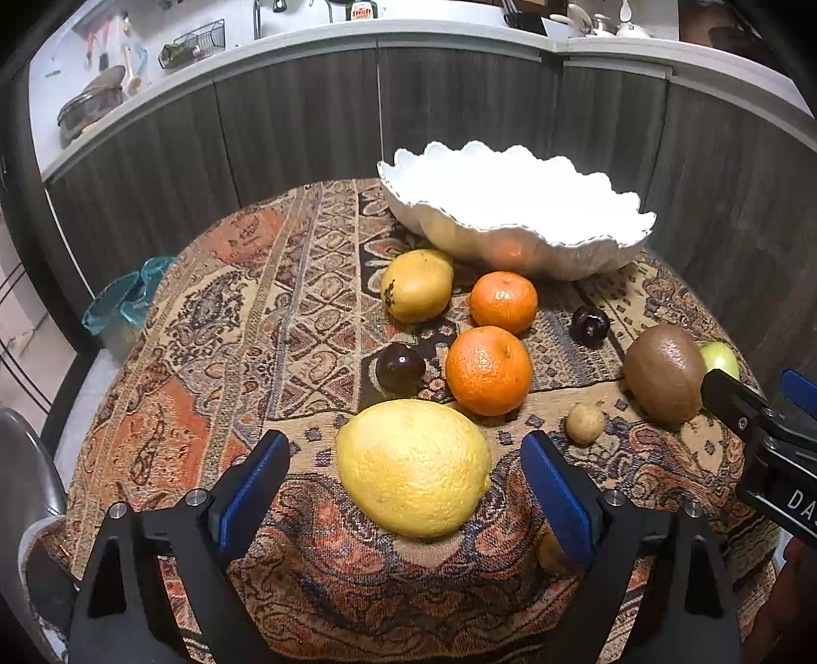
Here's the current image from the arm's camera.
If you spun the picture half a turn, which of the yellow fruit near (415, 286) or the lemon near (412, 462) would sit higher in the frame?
the lemon
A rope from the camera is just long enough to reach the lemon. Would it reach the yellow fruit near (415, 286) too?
no
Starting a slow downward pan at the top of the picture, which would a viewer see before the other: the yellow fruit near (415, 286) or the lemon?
the yellow fruit
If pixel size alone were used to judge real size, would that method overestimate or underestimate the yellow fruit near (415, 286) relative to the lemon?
underestimate
